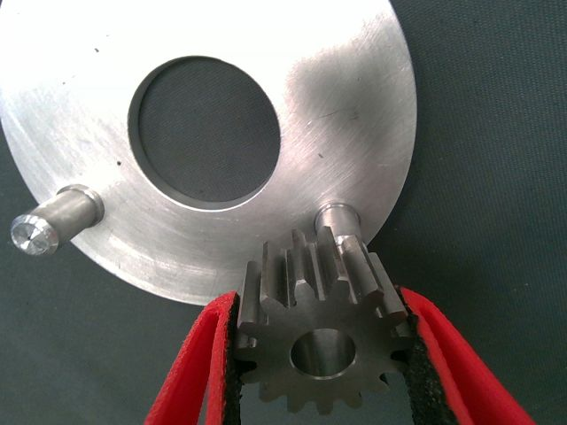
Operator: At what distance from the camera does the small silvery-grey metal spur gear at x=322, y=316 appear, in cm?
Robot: 7.4 centimetres.
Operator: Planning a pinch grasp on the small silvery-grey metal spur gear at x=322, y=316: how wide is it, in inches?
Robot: 1.5 inches.
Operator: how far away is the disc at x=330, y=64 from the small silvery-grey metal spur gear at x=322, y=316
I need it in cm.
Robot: 7.2 centimetres.
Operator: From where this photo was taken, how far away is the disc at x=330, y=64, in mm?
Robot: 100 millimetres.
